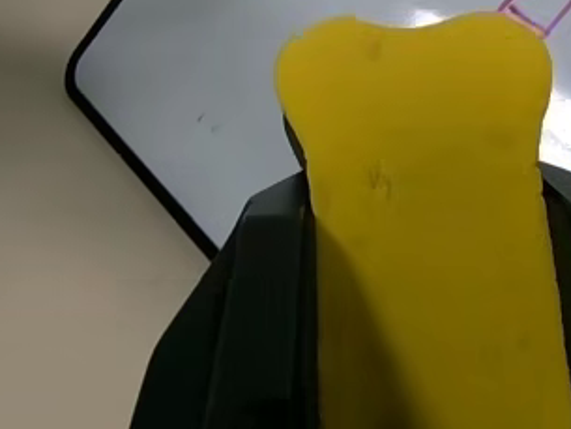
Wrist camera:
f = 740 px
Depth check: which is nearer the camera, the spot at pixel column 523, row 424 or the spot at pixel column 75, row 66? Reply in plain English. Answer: The spot at pixel column 523, row 424 is closer.
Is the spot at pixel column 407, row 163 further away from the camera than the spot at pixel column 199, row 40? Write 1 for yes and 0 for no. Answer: 0
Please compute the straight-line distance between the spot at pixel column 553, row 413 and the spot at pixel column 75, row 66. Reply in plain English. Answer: Straight line: 214 millimeters.
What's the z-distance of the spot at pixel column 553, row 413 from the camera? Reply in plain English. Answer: Its depth is about 74 millimeters.
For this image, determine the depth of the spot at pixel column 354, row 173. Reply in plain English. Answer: Its depth is about 87 millimeters.
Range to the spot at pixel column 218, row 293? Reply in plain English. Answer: About 76 millimeters from the camera.
